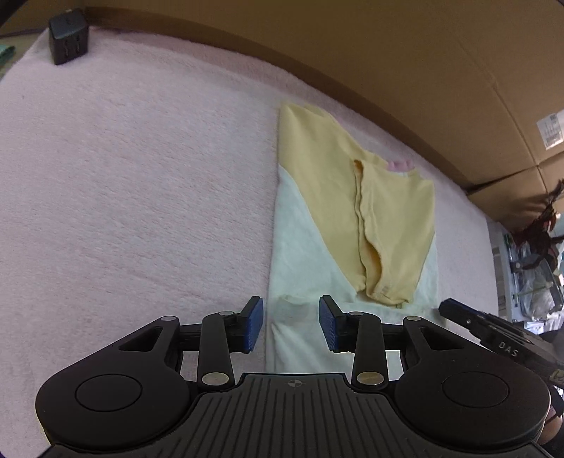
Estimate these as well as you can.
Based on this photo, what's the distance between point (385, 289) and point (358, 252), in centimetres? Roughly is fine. 4
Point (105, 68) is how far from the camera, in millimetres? 157
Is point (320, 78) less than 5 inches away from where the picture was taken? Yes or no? No
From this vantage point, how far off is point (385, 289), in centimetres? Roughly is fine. 22
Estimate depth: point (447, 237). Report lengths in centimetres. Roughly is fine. 32
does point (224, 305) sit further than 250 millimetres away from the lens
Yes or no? No
